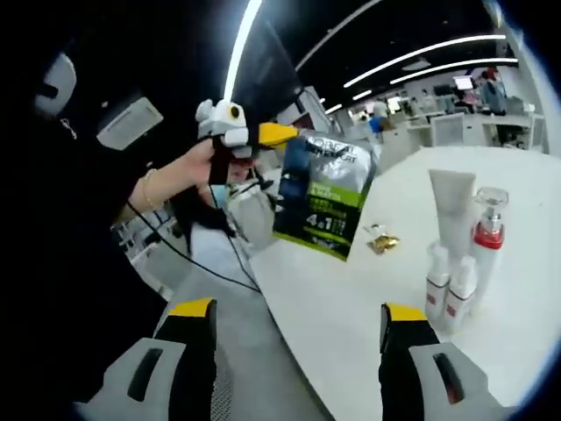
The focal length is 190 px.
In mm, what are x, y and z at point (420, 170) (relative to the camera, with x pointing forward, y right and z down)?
(632, 548, -200)

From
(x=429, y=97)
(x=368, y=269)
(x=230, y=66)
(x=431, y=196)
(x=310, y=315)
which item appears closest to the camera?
(x=310, y=315)

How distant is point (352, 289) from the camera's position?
30.7 cm

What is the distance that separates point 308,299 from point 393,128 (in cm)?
302.7

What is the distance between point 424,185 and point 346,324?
532 millimetres

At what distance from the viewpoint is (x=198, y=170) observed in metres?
0.275

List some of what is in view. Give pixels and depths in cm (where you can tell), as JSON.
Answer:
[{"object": "table", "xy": [351, 307], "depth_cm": 27.3}, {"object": "red-collared pump bottle", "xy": [487, 237]}, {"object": "pouch", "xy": [326, 195], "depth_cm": 20.5}, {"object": "tube", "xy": [452, 206]}, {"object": "gold packet", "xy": [383, 241], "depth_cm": 38.2}]

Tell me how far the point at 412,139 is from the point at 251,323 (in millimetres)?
2813

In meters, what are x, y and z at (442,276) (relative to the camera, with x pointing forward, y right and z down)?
(0.137, 0.156, 0.061)

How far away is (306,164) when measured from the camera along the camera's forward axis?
8.06 inches

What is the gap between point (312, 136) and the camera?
0.643 feet

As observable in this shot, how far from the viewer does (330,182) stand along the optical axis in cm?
20.0

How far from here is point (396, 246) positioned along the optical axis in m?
0.348

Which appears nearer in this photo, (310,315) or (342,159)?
(342,159)

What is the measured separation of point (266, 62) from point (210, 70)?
251.9 cm

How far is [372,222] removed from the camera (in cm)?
47.6

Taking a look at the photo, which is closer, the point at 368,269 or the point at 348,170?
the point at 348,170

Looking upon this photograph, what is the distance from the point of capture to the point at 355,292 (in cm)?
29.8
